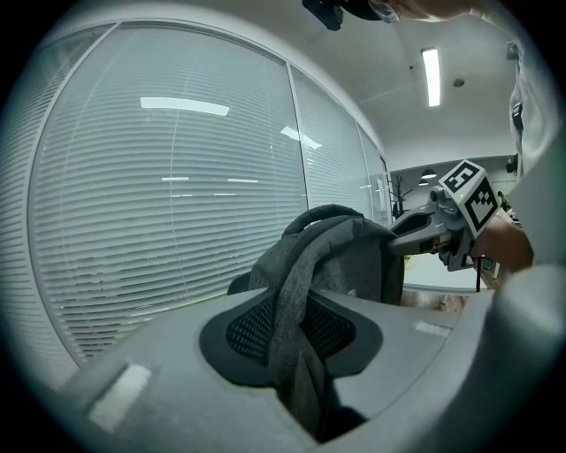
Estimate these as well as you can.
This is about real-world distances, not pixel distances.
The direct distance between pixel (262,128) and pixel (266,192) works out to 27.8 cm.
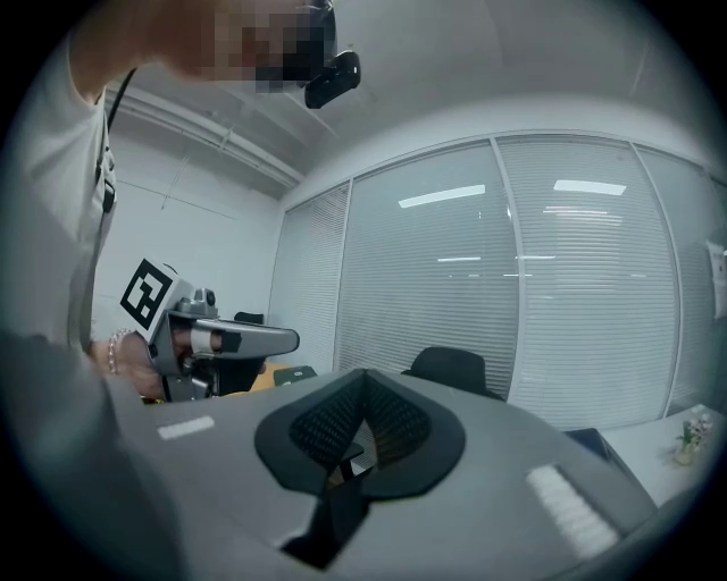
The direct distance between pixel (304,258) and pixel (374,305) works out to 85.0 cm.
